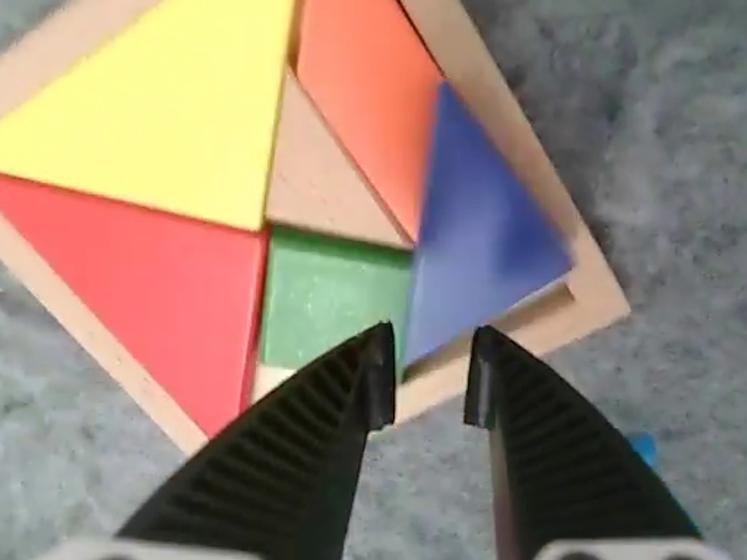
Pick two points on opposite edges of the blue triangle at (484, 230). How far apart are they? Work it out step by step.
Real size ≈ 3.4 cm
Endpoints: (419, 222), (566, 242)
Size in pixels = √((566 − 419)² + (242 − 222)²) = 148 px
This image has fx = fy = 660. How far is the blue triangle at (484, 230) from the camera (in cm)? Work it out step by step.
Depth = focal length × real size / size in pixels = 660 × 3.4 / 148 = 15.2 cm
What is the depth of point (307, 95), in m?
0.141
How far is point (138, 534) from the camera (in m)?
0.078
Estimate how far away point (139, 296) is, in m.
0.161
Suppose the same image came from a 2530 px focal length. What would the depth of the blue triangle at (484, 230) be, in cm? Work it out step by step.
Depth = focal length × real size / size in pixels = 2530 × 3.4 / 148 = 58.1 cm
